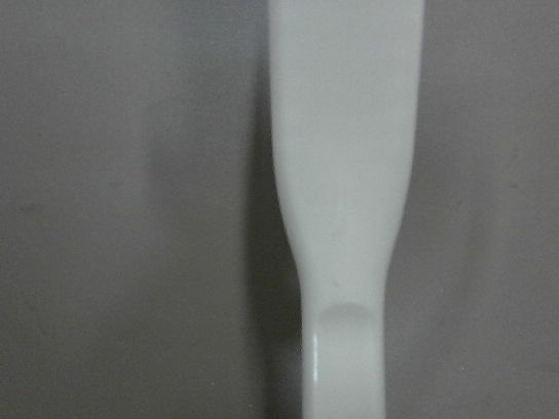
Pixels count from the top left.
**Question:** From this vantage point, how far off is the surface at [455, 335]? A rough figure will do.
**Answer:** 11 inches

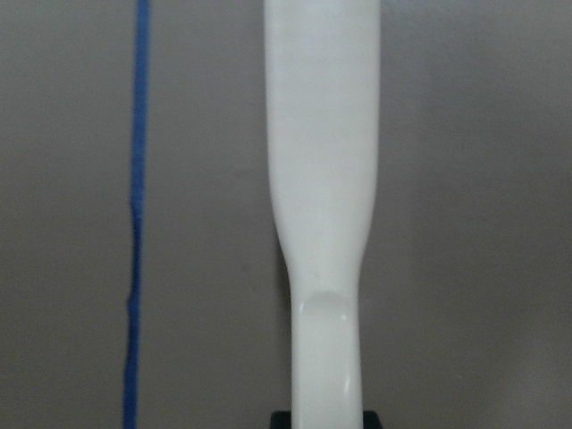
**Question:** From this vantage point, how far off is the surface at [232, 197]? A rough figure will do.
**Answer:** 10 inches

